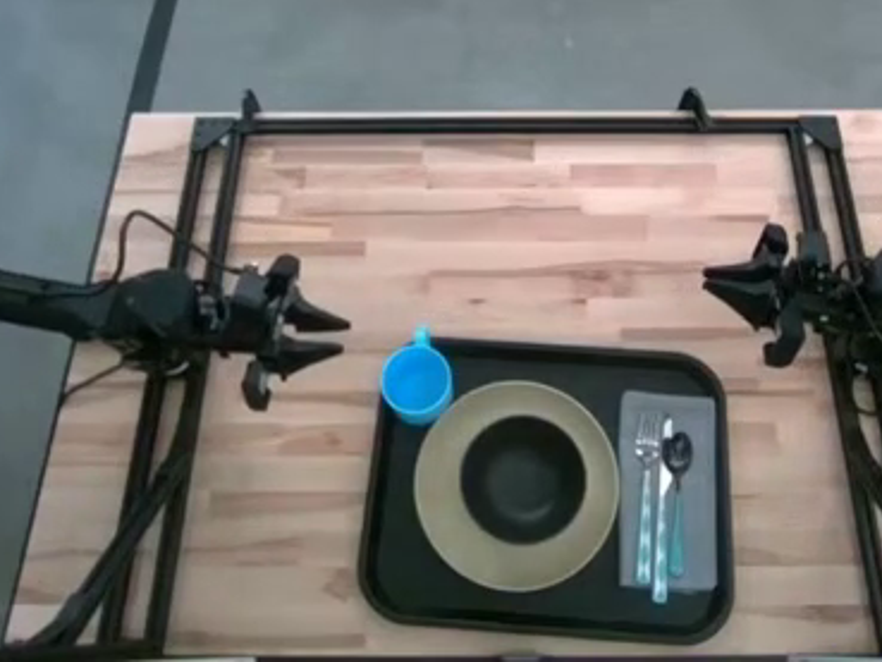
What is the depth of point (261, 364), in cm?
81.9
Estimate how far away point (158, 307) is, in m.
0.78
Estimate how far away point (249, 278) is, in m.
0.83
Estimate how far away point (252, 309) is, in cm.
81.1
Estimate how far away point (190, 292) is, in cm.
78.7
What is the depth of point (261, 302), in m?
0.82
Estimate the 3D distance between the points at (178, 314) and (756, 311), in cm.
62.6
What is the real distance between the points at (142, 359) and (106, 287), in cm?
10.4
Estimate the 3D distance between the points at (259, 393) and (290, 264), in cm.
17.1
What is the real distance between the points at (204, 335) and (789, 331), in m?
0.63
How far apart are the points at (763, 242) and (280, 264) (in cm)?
58.8
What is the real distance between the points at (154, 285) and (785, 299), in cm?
67.6
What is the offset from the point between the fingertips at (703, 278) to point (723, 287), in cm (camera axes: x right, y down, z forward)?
1.7, 1.0, -1.7
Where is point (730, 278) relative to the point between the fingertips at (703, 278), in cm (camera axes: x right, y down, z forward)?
3.3, 0.0, 0.7
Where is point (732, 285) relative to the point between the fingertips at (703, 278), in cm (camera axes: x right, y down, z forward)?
2.7, 0.7, -2.0
